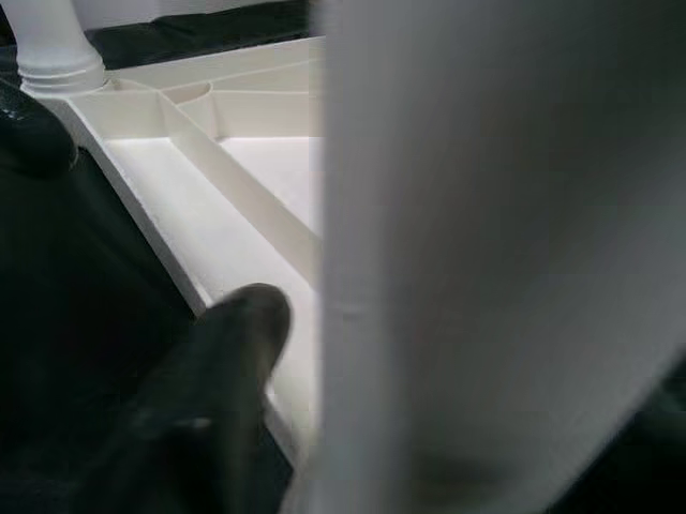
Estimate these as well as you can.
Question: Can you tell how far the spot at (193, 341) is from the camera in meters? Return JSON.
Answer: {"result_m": 0.073}

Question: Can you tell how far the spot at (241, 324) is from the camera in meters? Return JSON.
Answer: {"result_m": 0.076}

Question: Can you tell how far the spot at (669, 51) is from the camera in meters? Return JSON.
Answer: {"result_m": 0.111}

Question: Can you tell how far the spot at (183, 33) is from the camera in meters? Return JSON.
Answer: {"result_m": 0.508}

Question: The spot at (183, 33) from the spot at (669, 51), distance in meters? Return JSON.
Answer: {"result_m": 0.521}

